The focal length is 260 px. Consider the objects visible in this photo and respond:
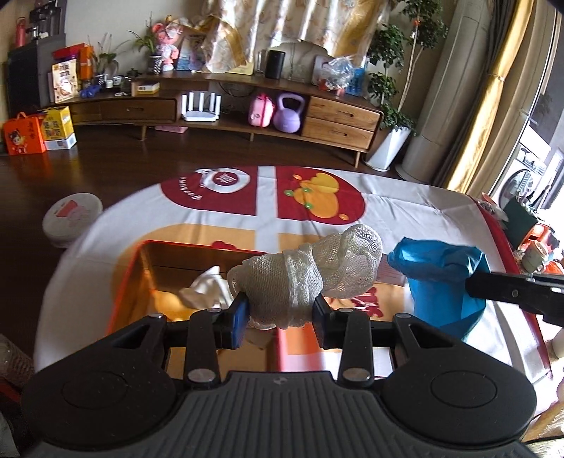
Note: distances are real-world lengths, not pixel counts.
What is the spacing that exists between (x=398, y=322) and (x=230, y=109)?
1983 mm

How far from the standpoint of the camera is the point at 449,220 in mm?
638

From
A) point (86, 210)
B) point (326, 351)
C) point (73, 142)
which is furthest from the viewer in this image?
point (73, 142)

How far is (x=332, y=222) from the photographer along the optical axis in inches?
20.48

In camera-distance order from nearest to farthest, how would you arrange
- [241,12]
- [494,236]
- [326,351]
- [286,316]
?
[286,316], [326,351], [494,236], [241,12]

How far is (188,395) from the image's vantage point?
5.1 cm

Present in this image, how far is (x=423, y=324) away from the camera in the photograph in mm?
82

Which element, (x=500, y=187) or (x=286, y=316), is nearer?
(x=286, y=316)

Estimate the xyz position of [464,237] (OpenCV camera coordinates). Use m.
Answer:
(0.504, 0.007, 0.593)

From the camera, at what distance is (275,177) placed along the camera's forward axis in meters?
0.600

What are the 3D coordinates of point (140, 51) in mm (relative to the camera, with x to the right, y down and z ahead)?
(-997, -1315, 1350)

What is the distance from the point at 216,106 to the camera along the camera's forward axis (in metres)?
1.616

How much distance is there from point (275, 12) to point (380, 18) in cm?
71.9

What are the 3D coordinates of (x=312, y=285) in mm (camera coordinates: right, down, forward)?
(16, 25, 127)

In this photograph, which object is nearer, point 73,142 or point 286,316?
point 286,316

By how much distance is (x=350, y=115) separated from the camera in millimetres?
1579

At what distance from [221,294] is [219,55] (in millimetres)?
1742

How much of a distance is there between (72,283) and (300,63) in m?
1.932

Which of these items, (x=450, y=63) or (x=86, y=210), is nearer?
(x=86, y=210)

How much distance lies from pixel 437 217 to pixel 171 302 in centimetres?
67.6

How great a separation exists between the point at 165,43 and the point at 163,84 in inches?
12.56

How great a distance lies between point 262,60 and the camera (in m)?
1.538

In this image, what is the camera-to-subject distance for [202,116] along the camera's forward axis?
161.6 cm
